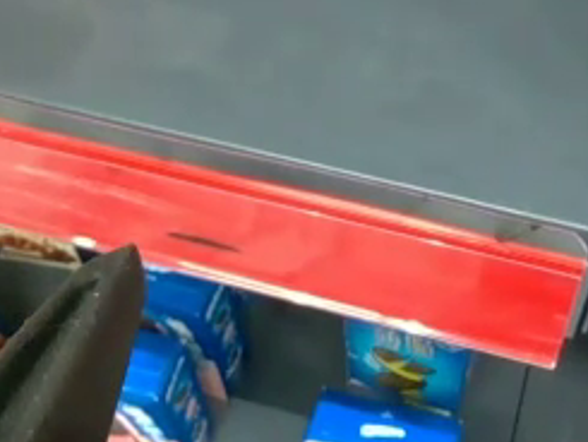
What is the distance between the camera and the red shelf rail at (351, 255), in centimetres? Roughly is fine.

approximately 25 centimetres

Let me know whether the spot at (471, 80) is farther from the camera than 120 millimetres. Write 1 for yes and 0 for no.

1

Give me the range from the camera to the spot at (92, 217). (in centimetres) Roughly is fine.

approximately 28 centimetres

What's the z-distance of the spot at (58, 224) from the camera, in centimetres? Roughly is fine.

approximately 29 centimetres

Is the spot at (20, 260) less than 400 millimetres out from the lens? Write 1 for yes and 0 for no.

0

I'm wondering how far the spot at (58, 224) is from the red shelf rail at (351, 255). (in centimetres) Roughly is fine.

approximately 11 centimetres

